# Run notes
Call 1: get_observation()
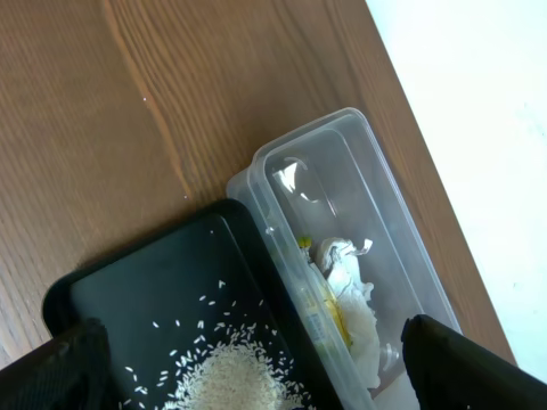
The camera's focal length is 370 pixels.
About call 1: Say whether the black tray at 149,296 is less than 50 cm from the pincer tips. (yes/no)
yes

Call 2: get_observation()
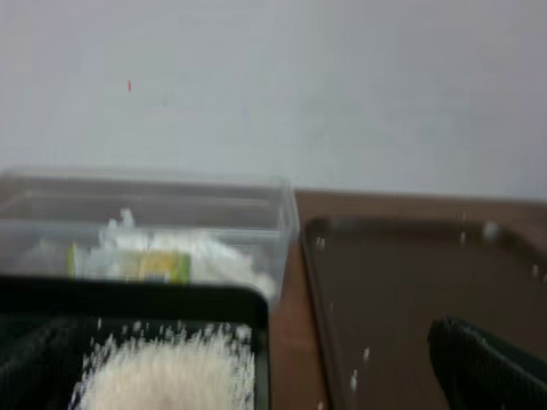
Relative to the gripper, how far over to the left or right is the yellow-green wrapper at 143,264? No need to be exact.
left: 10 cm

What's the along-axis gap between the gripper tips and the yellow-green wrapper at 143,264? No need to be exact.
around 22 cm

